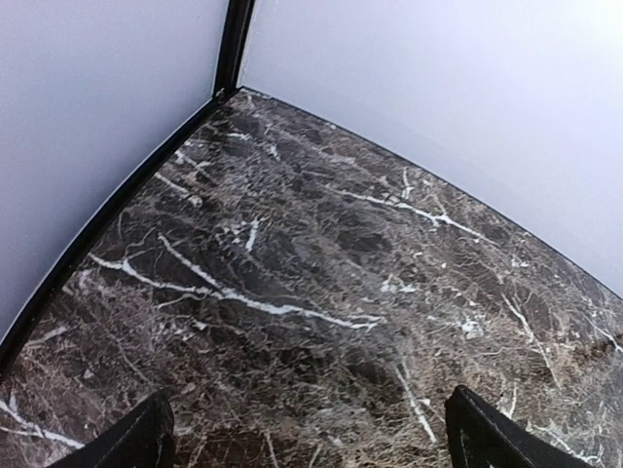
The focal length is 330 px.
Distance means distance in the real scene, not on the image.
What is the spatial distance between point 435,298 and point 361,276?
9.5 cm

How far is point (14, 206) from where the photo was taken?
0.195 metres

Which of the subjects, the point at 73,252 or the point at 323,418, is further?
the point at 73,252

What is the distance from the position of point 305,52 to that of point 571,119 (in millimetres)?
421

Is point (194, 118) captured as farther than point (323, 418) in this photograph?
Yes

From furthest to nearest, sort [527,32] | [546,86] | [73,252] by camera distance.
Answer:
[546,86]
[527,32]
[73,252]

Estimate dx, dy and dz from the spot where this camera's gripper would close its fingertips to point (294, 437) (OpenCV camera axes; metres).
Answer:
(-0.009, 0.106, 0.141)

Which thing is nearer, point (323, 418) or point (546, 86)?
point (323, 418)

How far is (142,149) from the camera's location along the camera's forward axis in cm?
37.0

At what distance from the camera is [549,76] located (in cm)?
34.3

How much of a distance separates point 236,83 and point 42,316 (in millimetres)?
451

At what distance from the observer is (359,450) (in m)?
0.238

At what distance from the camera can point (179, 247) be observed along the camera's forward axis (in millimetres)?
302

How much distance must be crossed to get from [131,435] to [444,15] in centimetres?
49.7

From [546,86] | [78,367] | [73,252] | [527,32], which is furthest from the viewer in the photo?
[546,86]

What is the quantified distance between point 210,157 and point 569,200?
587mm

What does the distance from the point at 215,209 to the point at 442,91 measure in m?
0.354

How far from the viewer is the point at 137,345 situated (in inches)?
9.39

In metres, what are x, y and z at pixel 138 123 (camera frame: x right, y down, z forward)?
(-0.189, -0.129, 0.338)

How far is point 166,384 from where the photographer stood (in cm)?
22.9

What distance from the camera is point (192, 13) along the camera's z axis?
33.1 cm

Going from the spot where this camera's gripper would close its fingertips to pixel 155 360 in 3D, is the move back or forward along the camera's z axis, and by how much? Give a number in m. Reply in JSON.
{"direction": "forward", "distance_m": 0.144}

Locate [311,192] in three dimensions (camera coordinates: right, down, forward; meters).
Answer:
(0.010, -0.051, 0.394)

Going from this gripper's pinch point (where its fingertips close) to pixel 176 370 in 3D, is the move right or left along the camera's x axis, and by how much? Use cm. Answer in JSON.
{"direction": "left", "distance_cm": 10.3}

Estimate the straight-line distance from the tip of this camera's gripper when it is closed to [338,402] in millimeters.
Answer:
191

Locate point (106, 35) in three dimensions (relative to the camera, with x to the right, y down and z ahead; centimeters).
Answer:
(-17.2, -17.5, 22.1)

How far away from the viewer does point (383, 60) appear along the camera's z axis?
1.390 ft
